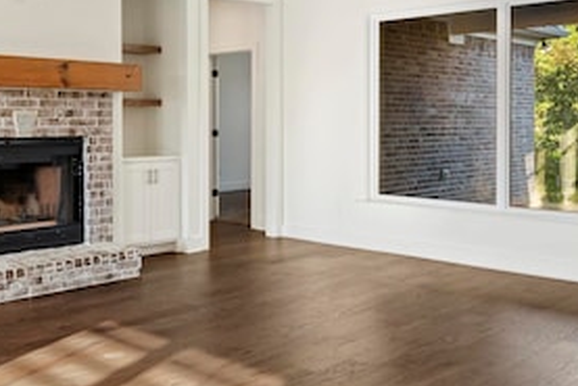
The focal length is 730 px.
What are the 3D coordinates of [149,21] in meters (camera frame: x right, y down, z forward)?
(-1.39, -1.70, 7.13)

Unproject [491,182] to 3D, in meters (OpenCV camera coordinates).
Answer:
(1.73, -0.10, 6.26)

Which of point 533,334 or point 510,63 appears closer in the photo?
point 533,334

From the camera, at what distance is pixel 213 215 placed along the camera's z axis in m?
9.38

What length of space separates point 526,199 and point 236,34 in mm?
3973

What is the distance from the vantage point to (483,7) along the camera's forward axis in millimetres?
6170

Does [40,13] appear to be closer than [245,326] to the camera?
No

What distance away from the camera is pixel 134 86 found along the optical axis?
6.14 metres

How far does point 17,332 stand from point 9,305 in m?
0.71

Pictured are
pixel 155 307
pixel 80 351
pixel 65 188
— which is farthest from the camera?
pixel 65 188

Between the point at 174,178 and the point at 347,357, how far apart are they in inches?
133

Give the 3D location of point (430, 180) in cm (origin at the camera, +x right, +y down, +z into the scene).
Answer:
(130, -13, 673)

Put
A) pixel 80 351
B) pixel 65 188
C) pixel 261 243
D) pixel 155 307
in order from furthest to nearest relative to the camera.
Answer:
pixel 261 243, pixel 65 188, pixel 155 307, pixel 80 351

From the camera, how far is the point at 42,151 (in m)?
5.77

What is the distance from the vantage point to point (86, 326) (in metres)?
4.51

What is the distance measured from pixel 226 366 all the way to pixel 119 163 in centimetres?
299

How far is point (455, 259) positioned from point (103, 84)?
3.35 metres

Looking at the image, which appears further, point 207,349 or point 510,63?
point 510,63

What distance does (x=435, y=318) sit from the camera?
4691 mm

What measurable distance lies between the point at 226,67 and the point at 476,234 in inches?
271

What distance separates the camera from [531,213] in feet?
19.6

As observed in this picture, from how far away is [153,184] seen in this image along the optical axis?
6.68 meters

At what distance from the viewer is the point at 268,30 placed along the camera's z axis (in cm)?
764
